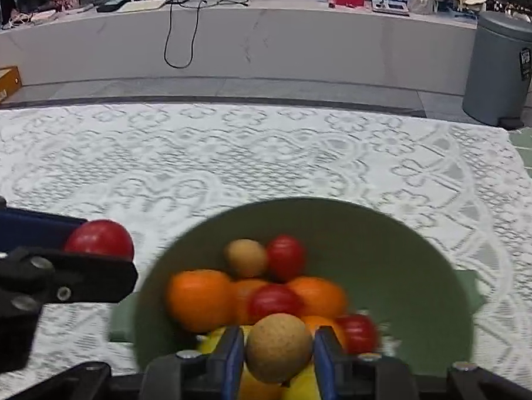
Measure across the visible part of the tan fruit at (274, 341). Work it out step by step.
Real span ~ 2.2 cm
Edge pixels: (263, 318), (291, 377)
Span in pixels = sqrt((291 - 263)**2 + (377 - 318)**2) = 65 px
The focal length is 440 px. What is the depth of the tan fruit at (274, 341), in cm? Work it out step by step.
Depth = focal length * real span / span in pixels = 440 * 2.2 / 65 = 14.9 cm
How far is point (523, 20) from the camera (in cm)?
132.2
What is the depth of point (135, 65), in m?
1.753
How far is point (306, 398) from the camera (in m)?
0.223
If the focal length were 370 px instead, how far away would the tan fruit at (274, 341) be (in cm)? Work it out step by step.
Depth = focal length * real span / span in pixels = 370 * 2.2 / 65 = 12.5 cm
